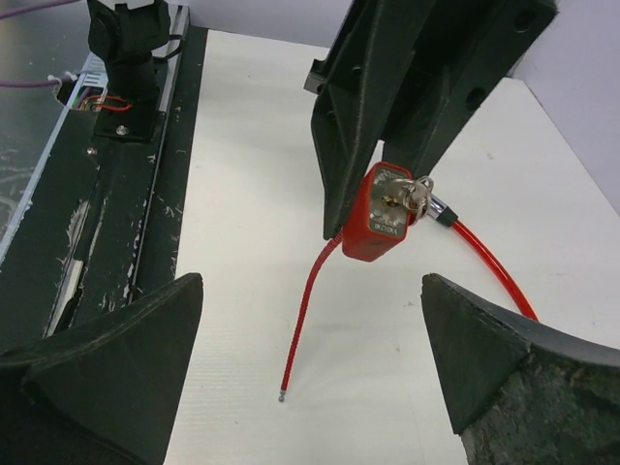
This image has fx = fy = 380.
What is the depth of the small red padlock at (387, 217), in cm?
15.7
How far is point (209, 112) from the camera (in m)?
0.568
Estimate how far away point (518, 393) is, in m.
0.079
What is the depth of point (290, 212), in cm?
48.7
